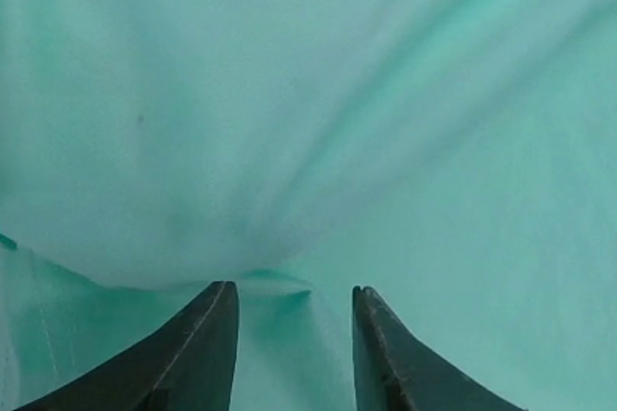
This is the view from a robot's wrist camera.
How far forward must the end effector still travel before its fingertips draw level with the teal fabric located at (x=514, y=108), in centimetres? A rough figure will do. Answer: 12
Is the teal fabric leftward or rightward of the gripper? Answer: right
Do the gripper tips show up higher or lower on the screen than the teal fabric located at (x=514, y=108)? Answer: lower
